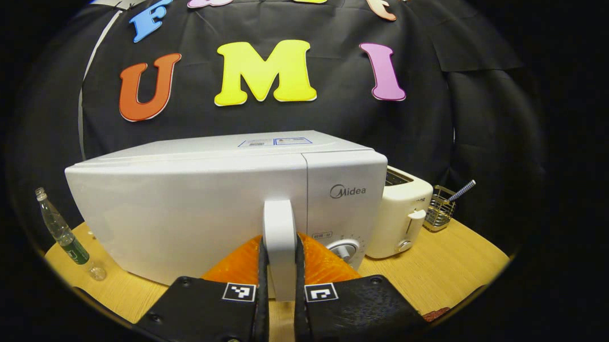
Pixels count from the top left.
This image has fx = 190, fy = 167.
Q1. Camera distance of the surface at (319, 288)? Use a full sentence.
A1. The distance between the lens and the surface at (319, 288) is 0.072 m.

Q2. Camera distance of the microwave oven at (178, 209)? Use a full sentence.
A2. The distance between the lens and the microwave oven at (178, 209) is 0.118 m.

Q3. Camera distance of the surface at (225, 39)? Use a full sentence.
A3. The distance between the lens and the surface at (225, 39) is 0.445 m.

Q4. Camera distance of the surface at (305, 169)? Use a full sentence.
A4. The distance between the lens and the surface at (305, 169) is 0.129 m.

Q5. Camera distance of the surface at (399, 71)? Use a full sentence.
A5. The distance between the lens and the surface at (399, 71) is 0.577 m.

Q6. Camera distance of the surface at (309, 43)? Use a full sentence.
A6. The distance between the lens and the surface at (309, 43) is 0.516 m.

